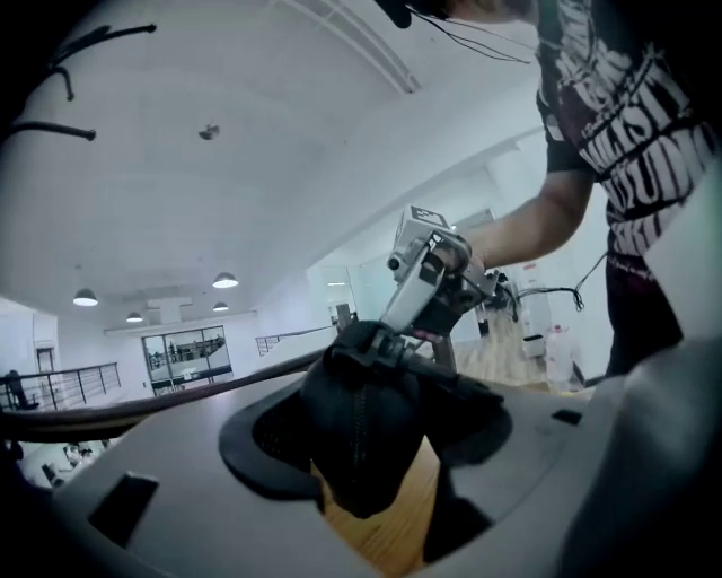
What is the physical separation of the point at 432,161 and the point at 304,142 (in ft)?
6.27

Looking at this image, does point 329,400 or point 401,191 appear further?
point 401,191

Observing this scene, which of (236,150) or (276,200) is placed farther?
(276,200)

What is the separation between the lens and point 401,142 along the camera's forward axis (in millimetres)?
1633

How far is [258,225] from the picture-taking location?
3.26 m

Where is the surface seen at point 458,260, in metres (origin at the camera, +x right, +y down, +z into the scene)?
(0.115, -0.033, 0.189)

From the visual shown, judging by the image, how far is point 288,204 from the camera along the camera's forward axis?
310.3 centimetres

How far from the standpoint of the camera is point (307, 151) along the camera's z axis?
7.148 feet

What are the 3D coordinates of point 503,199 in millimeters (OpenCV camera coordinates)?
(2428, -1532, 2253)

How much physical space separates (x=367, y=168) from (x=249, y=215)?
2.51 meters

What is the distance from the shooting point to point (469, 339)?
10.001ft

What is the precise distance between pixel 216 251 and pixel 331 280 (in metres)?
2.99

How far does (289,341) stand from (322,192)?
7.733 ft

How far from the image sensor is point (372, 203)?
195.2 centimetres

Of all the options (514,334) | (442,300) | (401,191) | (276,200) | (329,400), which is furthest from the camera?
(276,200)

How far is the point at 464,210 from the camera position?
9.503 ft

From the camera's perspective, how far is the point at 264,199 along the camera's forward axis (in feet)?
8.98
